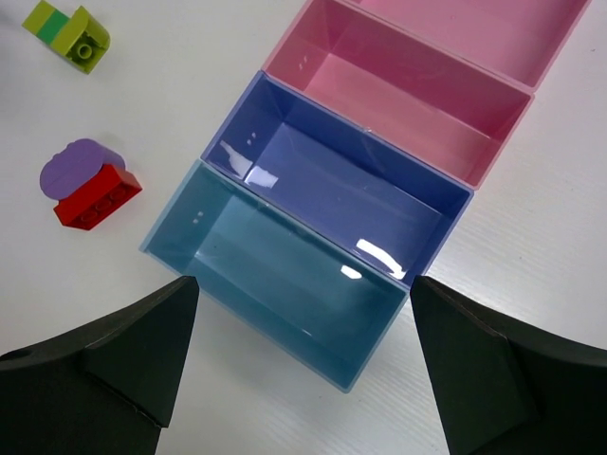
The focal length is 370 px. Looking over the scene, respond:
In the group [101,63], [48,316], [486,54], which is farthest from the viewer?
[101,63]

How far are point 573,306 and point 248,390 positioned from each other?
26.0cm

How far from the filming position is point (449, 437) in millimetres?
112

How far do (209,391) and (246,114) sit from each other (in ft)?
0.727

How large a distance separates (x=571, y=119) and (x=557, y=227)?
3.52 inches

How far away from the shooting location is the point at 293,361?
11.77 inches

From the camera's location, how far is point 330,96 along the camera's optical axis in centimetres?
32.2

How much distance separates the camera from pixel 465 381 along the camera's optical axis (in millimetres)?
101

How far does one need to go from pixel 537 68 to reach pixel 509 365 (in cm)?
29.8

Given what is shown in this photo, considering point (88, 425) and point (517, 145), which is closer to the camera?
point (88, 425)

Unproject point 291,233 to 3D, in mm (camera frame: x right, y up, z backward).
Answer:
(-15, -1, -308)

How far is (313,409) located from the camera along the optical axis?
0.292 metres

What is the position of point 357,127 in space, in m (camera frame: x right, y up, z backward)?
(0.031, 0.069, -0.244)

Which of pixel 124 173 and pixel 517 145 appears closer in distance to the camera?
pixel 517 145

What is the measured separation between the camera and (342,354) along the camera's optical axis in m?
0.290

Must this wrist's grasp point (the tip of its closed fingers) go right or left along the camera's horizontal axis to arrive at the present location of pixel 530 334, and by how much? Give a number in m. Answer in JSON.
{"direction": "right", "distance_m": 0.055}

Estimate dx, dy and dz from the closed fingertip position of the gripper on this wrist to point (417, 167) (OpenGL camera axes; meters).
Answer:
(0.073, 0.064, -0.094)

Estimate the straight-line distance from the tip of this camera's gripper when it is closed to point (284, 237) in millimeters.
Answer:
162

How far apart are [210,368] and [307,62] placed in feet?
0.864

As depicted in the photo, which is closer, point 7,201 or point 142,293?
point 142,293

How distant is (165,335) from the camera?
0.377 feet

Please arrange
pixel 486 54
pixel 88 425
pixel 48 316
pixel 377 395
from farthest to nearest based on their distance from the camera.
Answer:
pixel 48 316 > pixel 486 54 > pixel 377 395 > pixel 88 425

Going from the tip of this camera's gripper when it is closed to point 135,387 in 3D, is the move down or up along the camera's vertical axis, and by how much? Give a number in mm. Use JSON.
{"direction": "down", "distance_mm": 19}

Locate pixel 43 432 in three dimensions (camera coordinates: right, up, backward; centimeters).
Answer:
(-4.5, -3.4, -6.3)

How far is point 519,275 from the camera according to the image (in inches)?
11.25

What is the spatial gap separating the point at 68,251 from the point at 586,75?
0.469 metres

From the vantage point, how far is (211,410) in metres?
0.302
